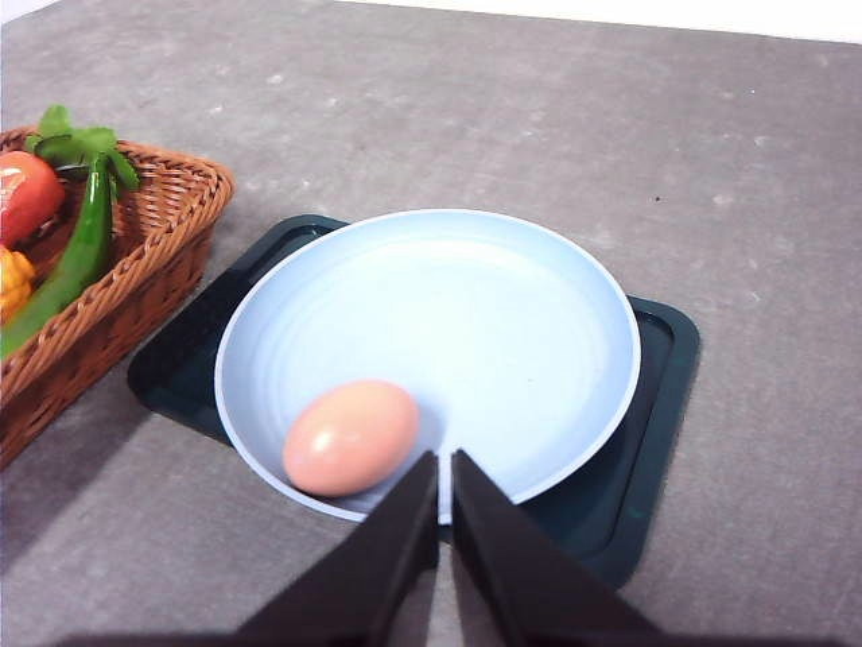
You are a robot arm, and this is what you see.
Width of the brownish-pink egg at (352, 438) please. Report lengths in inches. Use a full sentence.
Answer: The width across the brownish-pink egg at (352, 438) works out to 2.4 in.
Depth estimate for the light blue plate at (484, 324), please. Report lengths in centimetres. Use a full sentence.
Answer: The camera sees the light blue plate at (484, 324) at a depth of 32.3 cm.
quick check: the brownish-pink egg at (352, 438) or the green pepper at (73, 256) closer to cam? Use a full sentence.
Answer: Between the brownish-pink egg at (352, 438) and the green pepper at (73, 256), the one closer to the camera is the brownish-pink egg.
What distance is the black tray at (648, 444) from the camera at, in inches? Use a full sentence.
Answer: The black tray at (648, 444) lies at roughly 10.6 in from the camera.
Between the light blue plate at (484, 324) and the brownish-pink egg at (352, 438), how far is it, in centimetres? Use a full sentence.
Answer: The straight-line distance between the brownish-pink egg at (352, 438) and the light blue plate at (484, 324) is 11.1 cm.
